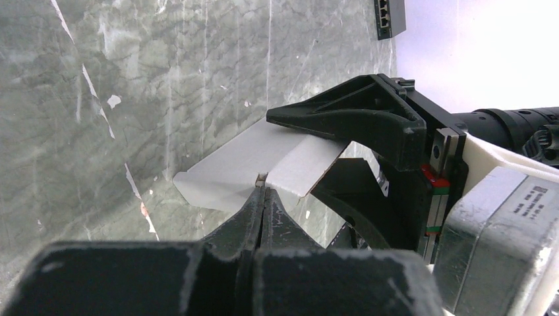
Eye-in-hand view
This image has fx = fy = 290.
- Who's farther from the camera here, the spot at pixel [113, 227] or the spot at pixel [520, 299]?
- For the spot at pixel [113, 227] versus the spot at pixel [520, 299], the deeper object is the spot at pixel [113, 227].
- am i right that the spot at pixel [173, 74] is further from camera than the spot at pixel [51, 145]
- yes
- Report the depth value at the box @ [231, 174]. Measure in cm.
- The depth of the box @ [231, 174] is 17.6 centimetres.
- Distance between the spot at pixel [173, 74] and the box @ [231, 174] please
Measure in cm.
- The straight-line distance between the spot at pixel [173, 74] and the box @ [231, 174] is 8.2 centimetres.
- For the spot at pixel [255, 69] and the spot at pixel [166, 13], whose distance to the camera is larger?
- For the spot at pixel [255, 69] versus the spot at pixel [166, 13], the deeper object is the spot at pixel [255, 69].
